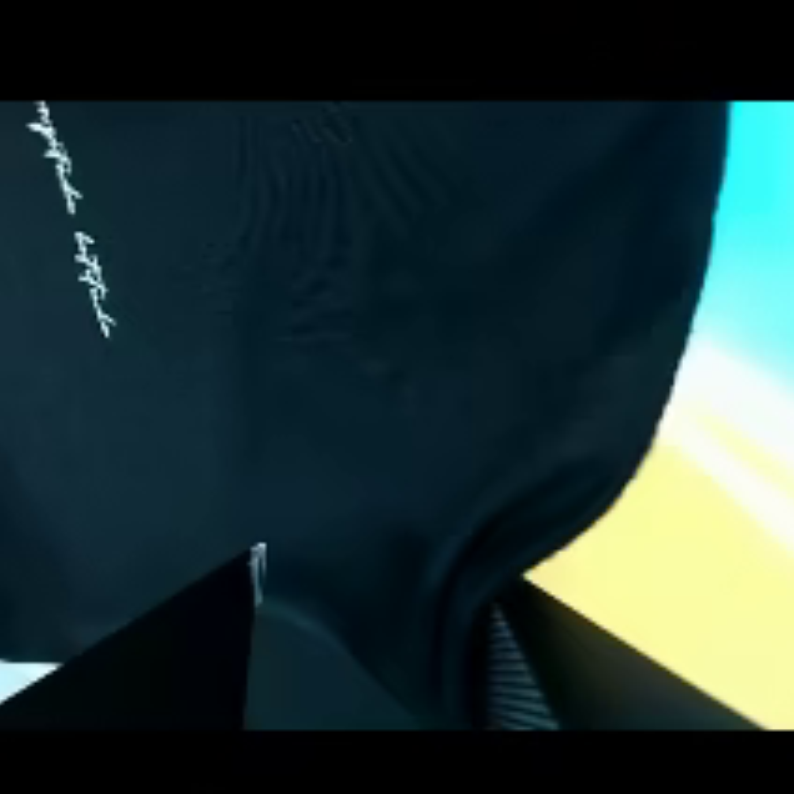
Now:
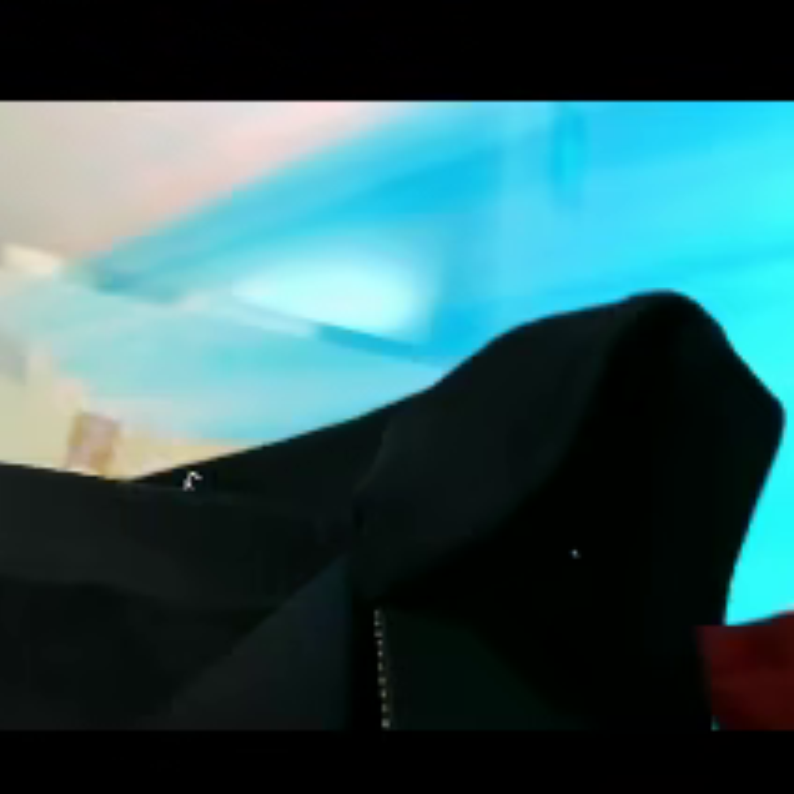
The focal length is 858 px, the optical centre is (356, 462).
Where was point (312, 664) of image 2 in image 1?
on the gripper
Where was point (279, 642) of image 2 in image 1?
on the gripper
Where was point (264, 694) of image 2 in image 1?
on the gripper
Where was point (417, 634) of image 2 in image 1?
on the gripper
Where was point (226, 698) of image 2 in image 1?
on the gripper
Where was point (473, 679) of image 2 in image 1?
on the gripper
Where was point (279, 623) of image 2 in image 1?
on the gripper
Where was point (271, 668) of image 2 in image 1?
on the gripper
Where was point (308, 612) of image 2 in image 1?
on the gripper
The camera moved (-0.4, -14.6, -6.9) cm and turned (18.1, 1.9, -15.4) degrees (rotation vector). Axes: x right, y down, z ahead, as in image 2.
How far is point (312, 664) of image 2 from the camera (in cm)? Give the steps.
In image 1: it moves with the camera, so can't triangulate
Depth by eye ≈ 13.8 cm
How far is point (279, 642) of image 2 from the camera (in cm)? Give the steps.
In image 1: it moves with the camera, so can't triangulate
Depth by eye ≈ 14.6 cm
